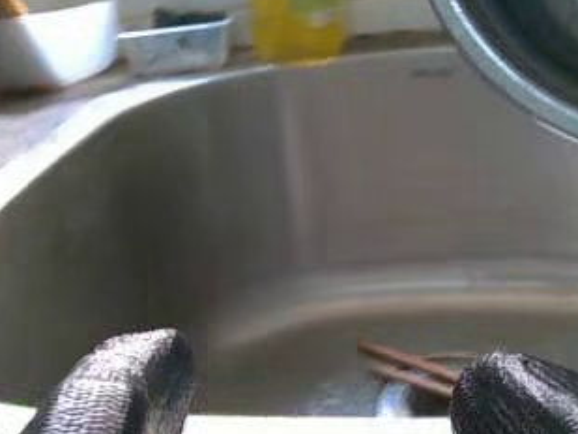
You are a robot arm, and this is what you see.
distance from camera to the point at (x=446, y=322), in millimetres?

About 568 millimetres.

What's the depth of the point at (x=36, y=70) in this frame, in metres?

About 0.552 metres.

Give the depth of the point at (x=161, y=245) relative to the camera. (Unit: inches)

About 19.9 inches.

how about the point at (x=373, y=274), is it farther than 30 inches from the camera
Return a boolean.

False

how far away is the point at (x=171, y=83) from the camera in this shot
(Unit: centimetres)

About 54.4 centimetres.

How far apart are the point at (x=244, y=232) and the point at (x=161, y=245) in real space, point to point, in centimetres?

About 8.6 centimetres.

